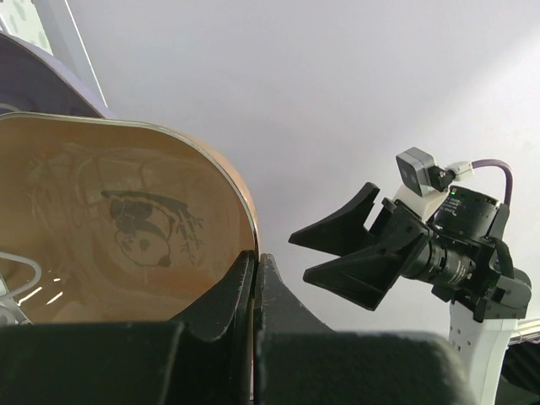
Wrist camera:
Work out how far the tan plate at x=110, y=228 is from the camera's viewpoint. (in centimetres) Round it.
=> 19 cm
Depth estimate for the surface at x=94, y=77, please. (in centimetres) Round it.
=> 47 cm
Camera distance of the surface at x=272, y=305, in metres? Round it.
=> 0.09 m
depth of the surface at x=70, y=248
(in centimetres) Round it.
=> 19 cm
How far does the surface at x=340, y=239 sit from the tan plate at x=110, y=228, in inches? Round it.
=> 11 in
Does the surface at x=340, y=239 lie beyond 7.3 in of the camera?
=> Yes
